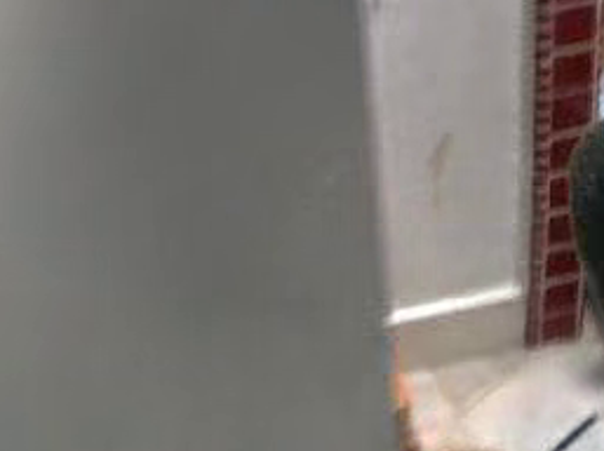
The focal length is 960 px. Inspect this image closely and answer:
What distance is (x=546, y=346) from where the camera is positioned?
1218mm

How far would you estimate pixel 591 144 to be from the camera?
104 millimetres

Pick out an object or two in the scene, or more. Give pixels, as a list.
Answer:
- fridge door [1, 15]

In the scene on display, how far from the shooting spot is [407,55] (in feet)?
3.181

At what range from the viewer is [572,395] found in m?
1.160

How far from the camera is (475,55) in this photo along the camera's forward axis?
3.237ft

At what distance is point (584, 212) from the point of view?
0.340 ft

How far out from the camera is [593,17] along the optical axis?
37.85 inches

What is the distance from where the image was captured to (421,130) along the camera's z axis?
1.022 m
